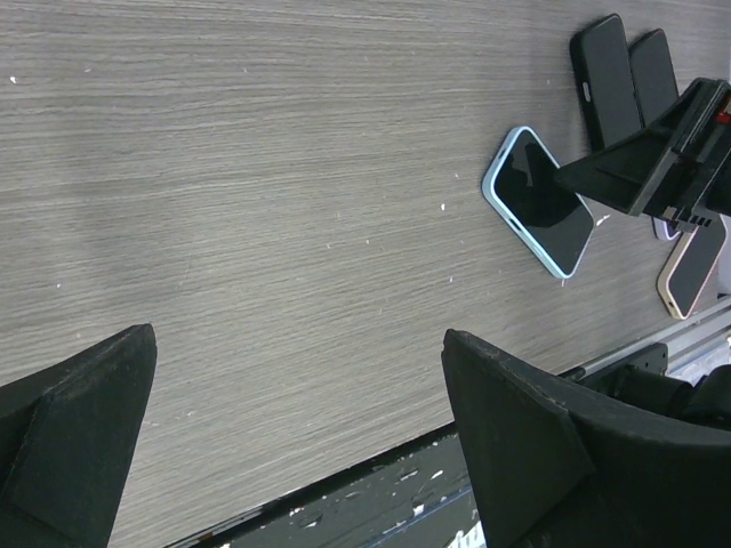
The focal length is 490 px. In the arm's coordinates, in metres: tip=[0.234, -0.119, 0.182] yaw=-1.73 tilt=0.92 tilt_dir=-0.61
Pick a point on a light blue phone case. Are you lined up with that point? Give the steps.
Light blue phone case: pixel (516, 131)
Going straight down, the gripper lands at: (159, 288)
Offset right in the image ≈ 0.307 m
Offset up in the image ≈ 0.122 m
Image right, in the arm's axes = (cos(yaw), sin(yaw)) = (cos(-1.73), sin(-1.73)) = (-0.159, -0.987)
Image up, in the arm's axes = (-sin(yaw), cos(yaw)) = (0.987, -0.159)
Move = offset right × image right + offset up × image up = 0.307 × (-0.159, -0.987) + 0.122 × (0.987, -0.159) = (0.072, -0.322) m
Goal = tip + move = (0.234, -0.119) + (0.072, -0.322) = (0.306, -0.441) m
Length of the move = √(0.072² + (-0.322)²) = 0.330 m
Lined up (within 0.02 m)? 0.330 ≥ 0.02, so no
